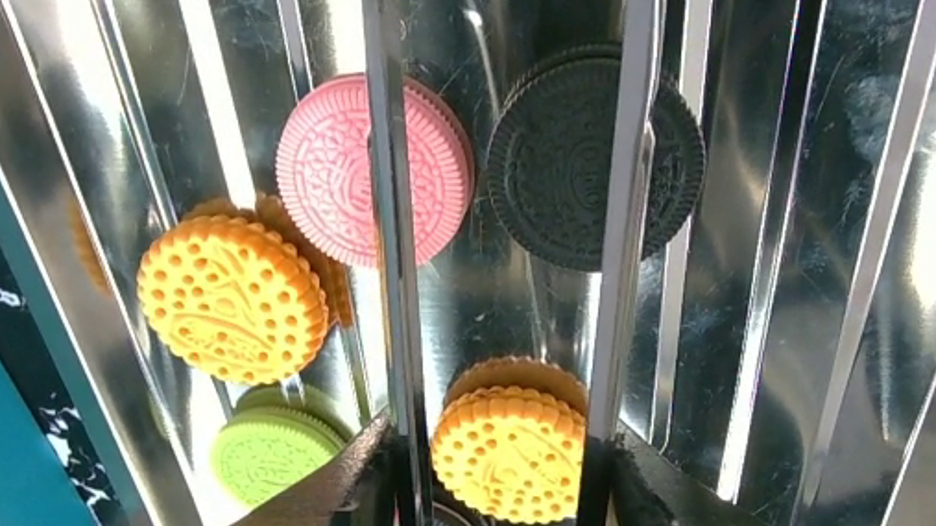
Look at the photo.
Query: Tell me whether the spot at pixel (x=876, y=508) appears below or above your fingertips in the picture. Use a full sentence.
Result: In the picture, the spot at pixel (x=876, y=508) is below the fingertips.
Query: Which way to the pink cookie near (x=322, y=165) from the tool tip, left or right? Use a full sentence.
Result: In the photo, the pink cookie near (x=322, y=165) is found to the left of the gripper.
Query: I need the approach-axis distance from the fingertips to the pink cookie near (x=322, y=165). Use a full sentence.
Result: To be level with the pink cookie near (x=322, y=165), the gripper must still advance 53 mm.
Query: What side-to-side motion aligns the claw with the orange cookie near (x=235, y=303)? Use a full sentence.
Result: The sideways correction needed to align the end effector with the orange cookie near (x=235, y=303) is 68 mm left.
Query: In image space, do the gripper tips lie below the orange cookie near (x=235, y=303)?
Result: Yes.
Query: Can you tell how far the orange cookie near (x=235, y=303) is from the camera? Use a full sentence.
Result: The distance between the lens and the orange cookie near (x=235, y=303) is 183 mm.
